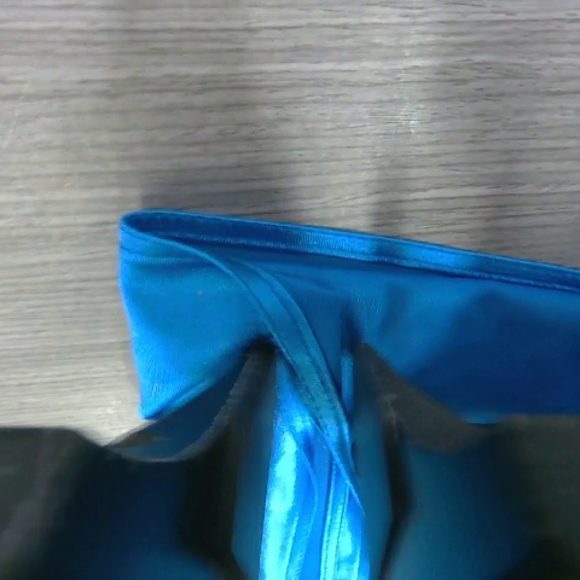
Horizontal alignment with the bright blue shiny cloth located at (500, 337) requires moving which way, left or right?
right

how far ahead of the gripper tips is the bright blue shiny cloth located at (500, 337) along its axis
0.8 centimetres

